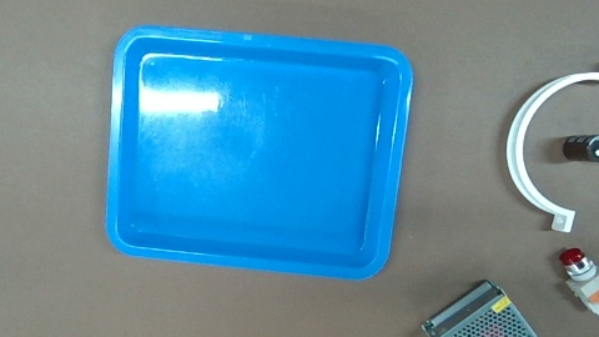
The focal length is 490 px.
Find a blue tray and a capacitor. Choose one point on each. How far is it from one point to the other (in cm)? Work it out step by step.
Blue tray: at (257, 144), depth ≈ 57.7 cm
Capacitor: at (593, 149), depth ≈ 51.6 cm
Offset across the image ≈ 36.1 cm
Depth offset = 57.7 − 51.6 = 6.1 cm
Total distance = √(offset across the image² + depth offset²) = √(36.1² + 6.1²) = 36.6 cm
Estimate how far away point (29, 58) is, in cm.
57.4
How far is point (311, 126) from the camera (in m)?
0.571
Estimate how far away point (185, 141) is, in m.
0.581
